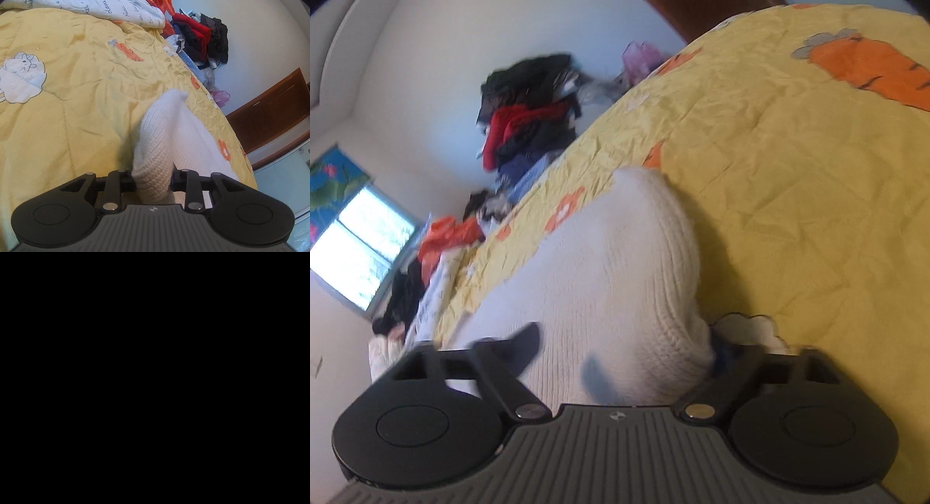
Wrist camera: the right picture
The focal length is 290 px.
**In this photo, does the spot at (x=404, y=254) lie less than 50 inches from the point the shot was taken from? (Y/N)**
N

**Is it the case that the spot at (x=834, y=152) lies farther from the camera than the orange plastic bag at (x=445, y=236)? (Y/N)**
N

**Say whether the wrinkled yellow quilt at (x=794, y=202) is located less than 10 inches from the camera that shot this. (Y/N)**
Y

